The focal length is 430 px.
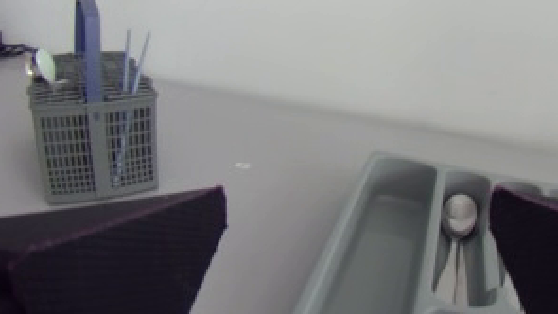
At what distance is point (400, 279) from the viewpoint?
0.390 meters

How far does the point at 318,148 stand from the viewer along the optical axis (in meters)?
0.657

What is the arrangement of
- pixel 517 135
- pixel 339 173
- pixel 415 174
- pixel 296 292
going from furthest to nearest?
1. pixel 517 135
2. pixel 339 173
3. pixel 415 174
4. pixel 296 292

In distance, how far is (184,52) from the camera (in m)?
0.874

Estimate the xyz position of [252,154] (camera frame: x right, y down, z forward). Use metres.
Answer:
(-0.038, -0.004, 0.623)

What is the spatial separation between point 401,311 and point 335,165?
0.294 meters

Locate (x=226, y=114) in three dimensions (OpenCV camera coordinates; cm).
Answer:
(-9.5, -7.3, 76.0)

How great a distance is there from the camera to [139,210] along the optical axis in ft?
0.245

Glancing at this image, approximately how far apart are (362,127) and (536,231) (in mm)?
686

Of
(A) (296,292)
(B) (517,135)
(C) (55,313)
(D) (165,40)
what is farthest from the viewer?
(D) (165,40)

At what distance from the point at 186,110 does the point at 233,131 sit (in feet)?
0.404

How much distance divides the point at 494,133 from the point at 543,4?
10.23 inches

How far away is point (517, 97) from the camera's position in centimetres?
69.5

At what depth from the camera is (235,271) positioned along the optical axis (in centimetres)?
39.6

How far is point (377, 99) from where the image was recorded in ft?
2.571

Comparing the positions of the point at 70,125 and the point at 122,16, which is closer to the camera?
the point at 70,125

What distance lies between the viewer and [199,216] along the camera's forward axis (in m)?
0.094

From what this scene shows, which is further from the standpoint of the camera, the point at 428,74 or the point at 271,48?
the point at 271,48

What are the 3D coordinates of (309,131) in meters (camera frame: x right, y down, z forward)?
(0.050, -0.043, 0.719)

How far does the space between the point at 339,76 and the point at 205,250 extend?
2.378 ft

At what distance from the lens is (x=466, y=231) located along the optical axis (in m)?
0.444

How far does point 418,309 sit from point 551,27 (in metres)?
0.603

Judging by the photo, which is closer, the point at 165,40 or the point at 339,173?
the point at 339,173
